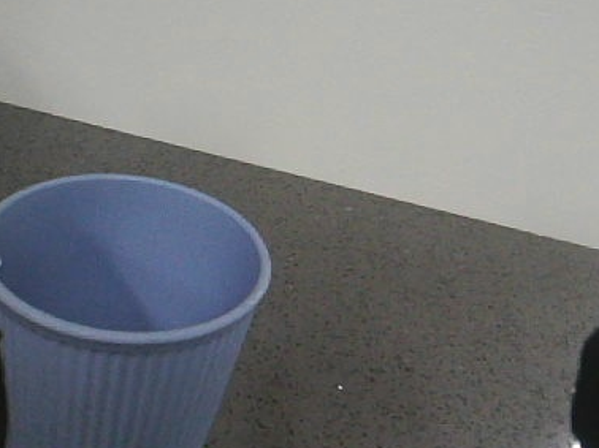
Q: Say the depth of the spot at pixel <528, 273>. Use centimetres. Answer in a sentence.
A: The distance from the camera to the spot at pixel <528, 273> comes out to 48.0 centimetres.
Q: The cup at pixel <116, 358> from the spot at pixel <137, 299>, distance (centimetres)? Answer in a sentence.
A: Taking depth into account, the cup at pixel <116, 358> and the spot at pixel <137, 299> are 7.8 centimetres apart.
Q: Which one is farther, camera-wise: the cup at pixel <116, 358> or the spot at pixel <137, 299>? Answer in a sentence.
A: Checking the cup at pixel <116, 358> against the spot at pixel <137, 299>, the farther from the camera turns out to be the spot at pixel <137, 299>.
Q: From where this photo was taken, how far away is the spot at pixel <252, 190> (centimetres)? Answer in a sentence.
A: From the viewpoint of this photo, the spot at pixel <252, 190> is 50.0 centimetres away.
